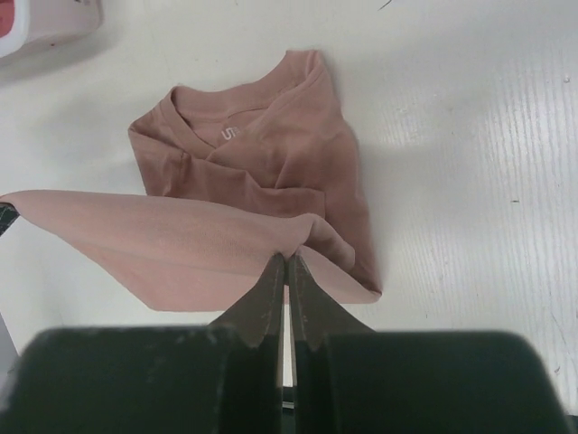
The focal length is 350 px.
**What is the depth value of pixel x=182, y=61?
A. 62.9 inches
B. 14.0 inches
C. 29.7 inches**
B. 14.0 inches

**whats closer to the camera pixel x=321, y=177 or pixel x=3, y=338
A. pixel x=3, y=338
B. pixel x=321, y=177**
B. pixel x=321, y=177

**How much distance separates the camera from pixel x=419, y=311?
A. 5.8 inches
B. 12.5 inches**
B. 12.5 inches

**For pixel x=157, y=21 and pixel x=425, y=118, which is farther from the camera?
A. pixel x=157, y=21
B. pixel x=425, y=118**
A. pixel x=157, y=21

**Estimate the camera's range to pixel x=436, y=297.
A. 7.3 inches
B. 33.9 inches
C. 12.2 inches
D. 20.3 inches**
C. 12.2 inches

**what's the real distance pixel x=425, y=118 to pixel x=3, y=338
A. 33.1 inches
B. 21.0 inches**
A. 33.1 inches

